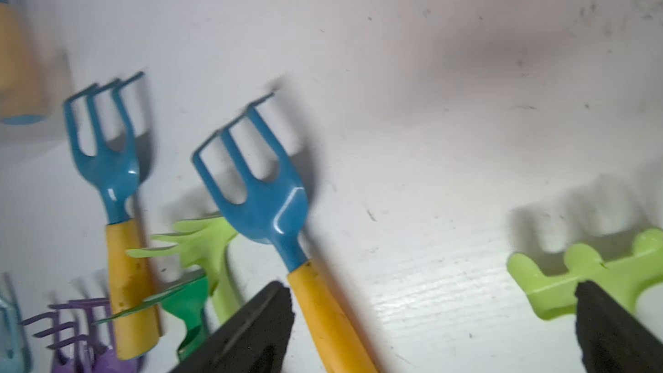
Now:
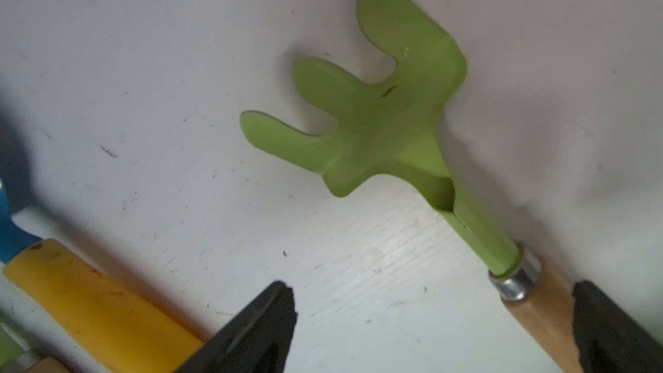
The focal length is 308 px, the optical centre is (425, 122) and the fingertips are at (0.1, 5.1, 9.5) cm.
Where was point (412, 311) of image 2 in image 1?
out of view
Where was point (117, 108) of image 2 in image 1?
[392, 192]
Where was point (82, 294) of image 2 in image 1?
[327, 309]
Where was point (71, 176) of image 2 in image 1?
[336, 220]
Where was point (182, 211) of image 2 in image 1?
[405, 274]
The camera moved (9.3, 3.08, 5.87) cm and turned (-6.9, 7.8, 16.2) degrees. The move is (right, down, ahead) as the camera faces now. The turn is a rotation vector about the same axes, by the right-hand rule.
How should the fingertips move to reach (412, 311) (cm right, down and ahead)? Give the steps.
Match in image 1: out of view, so can't triangulate
Estimated depth ≈ 13.9 cm
Right of the camera ≈ -0.6 cm
Down from the camera ≈ 8.0 cm
Offset = (right, down, depth) − fingertips = (-0.6, 8.0, 13.9) − (0.1, 5.1, 9.5) = (-0.7, 2.9, 4.4) cm
Between the fingers? no
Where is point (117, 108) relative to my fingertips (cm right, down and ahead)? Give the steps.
Match in image 1: (392, 192)
Lens distortion: small
With the camera's turn undone = (392, 192) rotated by (6.9, -7.8, -16.2) degrees = (366, 168)
Parallax in x = 366 − 117 = 249 px
Pixels from centre = 366 − 425 = -59 px
Depth = (focal length × move right − pixels from centre × move ahead) / parallax = (308 × 9.3 − (-59) × 5.87) / 249 = (2864.4 − (-346.33)) / 249 = 3210.73 / 249 = 12.9 cm
Right of the camera = (x − centre x) × depth / focal length = (117 − 425) × 12.9 / 308 = -12.9 cm
Down from the camera = (y − centre y) × depth / focal length = (108 − 122) × 12.9 / 308 = -0.6 cm
Offset = (right, down, depth) − fingertips = (-12.9, -0.6, 12.9) − (0.1, 5.1, 9.5) = (-13.0, -5.7, 3.4) cm
Between the fingers? no
